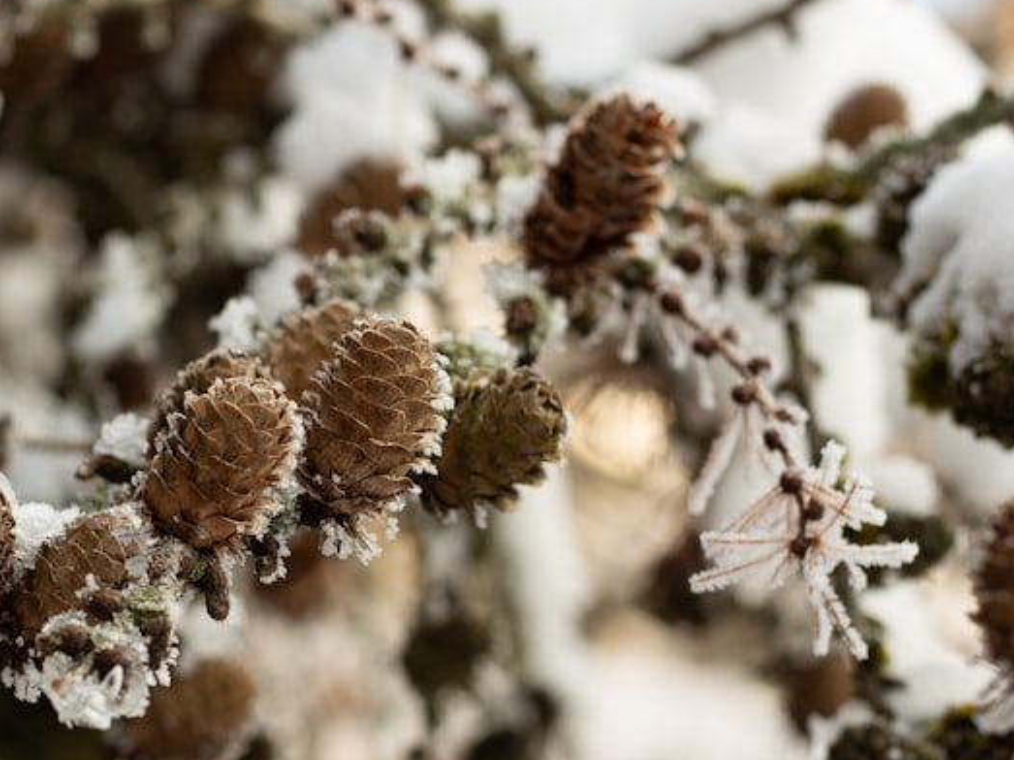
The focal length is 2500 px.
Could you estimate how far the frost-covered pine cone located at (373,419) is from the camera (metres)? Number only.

0.360

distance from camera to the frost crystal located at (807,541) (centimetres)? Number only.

37.5

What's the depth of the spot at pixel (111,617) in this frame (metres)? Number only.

0.350

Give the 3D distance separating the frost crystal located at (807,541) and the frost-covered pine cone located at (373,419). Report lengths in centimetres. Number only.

6.8

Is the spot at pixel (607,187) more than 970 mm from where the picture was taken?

no

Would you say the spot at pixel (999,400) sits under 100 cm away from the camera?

yes

